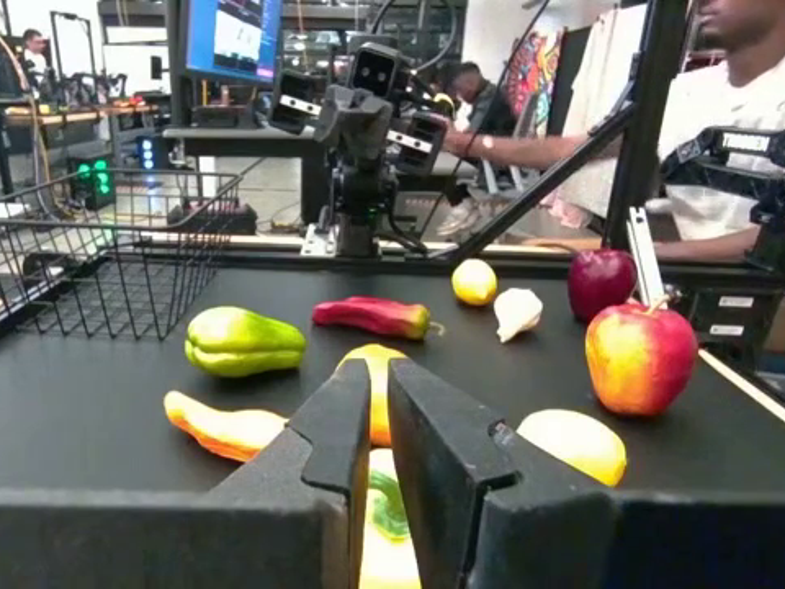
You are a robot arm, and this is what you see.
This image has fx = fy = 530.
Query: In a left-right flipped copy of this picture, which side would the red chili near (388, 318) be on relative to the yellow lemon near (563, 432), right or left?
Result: Right
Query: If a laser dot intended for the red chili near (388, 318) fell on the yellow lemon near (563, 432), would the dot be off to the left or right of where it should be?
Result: Right
